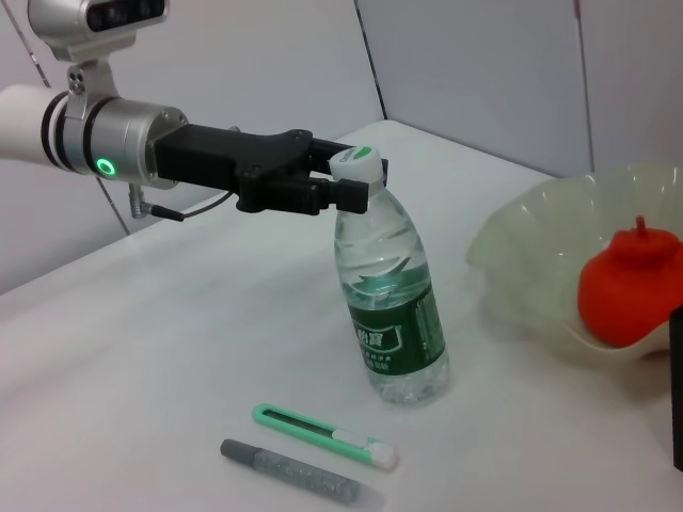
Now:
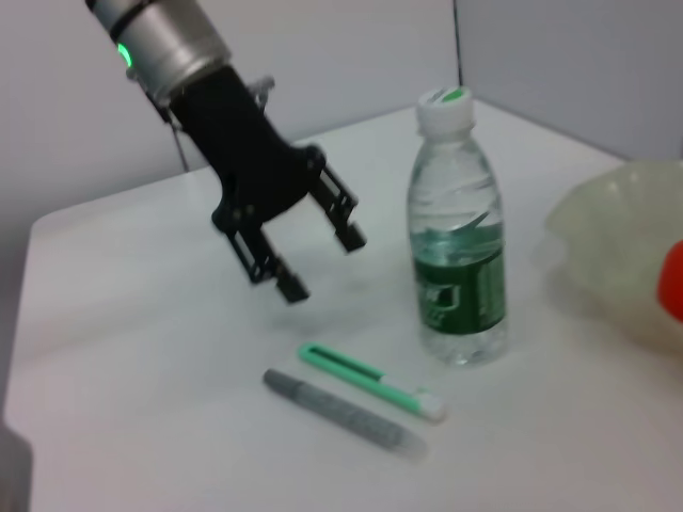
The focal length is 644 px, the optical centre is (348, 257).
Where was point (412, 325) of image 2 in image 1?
[360, 368]
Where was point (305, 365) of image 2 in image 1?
[260, 427]
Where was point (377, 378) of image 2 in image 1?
[330, 433]
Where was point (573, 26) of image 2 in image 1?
[479, 47]
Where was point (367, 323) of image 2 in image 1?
[316, 372]
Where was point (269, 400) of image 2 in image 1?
[225, 469]
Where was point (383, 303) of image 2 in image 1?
[330, 348]
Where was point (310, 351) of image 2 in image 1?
[263, 413]
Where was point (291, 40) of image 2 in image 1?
[209, 87]
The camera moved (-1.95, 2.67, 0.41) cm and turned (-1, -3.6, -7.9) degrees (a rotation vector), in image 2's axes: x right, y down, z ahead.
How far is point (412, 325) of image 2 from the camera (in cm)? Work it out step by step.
In image 1: (360, 368)
Lens distortion: small
With the camera's turn undone = (360, 368) rotated by (1, 3.6, 7.9) degrees = (386, 360)
Parallax in y = 360 - 325 = 35 px
Pixels from centre = 360 - 257 = 103 px
Depth = (focal length × move down - pixels from centre × move ahead) / parallax = (644 × 2.67 - 103 × 0.41) / 35 = (1719.48 - 42.23) / 35 = 1677.25 / 35 = 47.9 cm
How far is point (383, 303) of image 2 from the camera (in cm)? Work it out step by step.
In image 1: (330, 348)
Lens distortion: small
With the camera's turn undone = (330, 348) rotated by (1, 3.6, 7.9) degrees = (359, 336)
Parallax in y = 336 - 303 = 33 px
Pixels from centre = 336 - 257 = 79 px
Depth = (focal length × move down - pixels from centre × move ahead) / parallax = (644 × 2.67 - 79 × 0.41) / 33 = (1719.48 - 32.39) / 33 = 1687.09 / 33 = 51.1 cm
